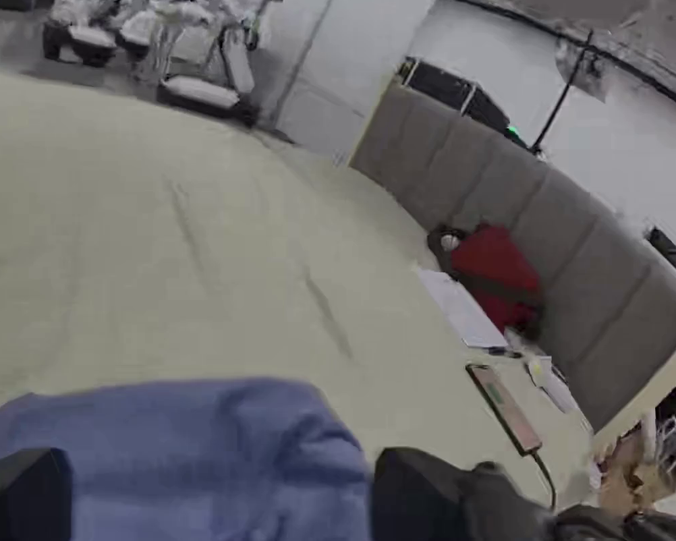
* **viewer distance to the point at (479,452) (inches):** 17
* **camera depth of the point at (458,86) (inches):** 154
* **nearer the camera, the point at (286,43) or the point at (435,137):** point at (435,137)
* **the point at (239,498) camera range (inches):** 8
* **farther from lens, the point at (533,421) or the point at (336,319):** point at (533,421)
